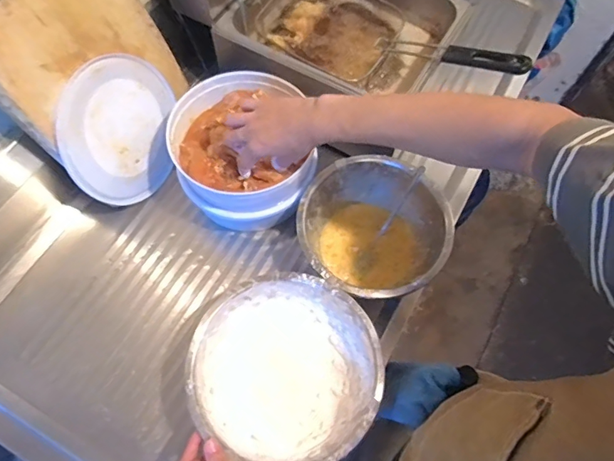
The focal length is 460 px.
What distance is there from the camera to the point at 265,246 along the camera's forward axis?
2.396 ft

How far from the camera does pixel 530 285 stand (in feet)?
5.12

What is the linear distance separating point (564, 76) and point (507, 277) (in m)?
0.67

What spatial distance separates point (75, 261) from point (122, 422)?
0.26 metres

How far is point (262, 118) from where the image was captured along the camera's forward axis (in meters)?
0.57

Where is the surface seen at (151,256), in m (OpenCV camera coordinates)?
(-0.244, 0.041, 0.724)

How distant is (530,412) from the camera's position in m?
0.33

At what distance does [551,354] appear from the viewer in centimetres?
150.7

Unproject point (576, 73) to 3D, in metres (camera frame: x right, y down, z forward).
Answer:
(0.721, -0.418, 1.209)

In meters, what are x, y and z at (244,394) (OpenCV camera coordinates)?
(-0.087, 0.228, 0.635)

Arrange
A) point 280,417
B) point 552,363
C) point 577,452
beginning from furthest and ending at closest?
point 552,363
point 280,417
point 577,452

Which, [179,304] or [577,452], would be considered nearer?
[577,452]

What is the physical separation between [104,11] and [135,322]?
0.43 meters

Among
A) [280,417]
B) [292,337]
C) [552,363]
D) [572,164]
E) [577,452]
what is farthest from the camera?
[552,363]

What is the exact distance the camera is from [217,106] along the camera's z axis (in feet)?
2.36

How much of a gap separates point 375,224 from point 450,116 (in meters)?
0.31

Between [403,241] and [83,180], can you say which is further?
[403,241]

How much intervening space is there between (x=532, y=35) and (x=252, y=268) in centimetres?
77.7

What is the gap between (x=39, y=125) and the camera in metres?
0.58

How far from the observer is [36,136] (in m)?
0.59

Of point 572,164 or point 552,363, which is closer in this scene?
point 572,164

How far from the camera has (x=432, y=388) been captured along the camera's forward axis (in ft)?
1.72

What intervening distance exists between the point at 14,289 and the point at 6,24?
37.6cm
